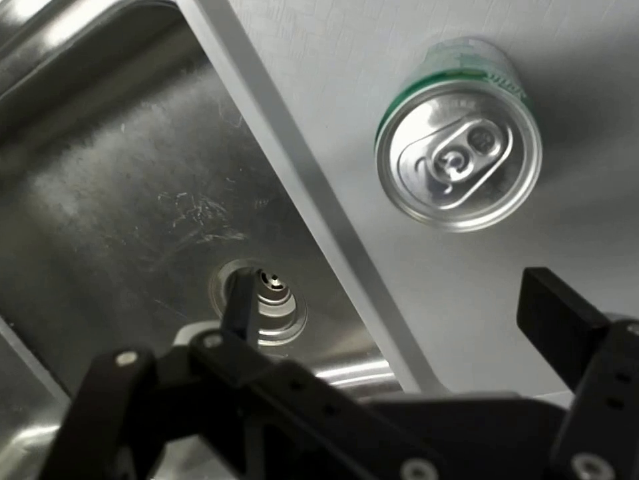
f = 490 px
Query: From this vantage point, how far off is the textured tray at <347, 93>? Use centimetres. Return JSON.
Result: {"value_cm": 26.8}
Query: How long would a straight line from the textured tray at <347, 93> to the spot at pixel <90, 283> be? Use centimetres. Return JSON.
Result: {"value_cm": 46.2}
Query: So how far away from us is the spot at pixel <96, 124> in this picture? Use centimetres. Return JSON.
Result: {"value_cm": 48.3}
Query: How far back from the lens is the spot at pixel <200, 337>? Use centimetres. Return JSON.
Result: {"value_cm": 11.3}
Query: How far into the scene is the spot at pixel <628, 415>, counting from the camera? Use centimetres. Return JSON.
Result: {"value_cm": 8.2}
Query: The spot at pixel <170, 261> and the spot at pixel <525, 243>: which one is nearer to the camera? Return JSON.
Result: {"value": "spot at pixel <525, 243>"}
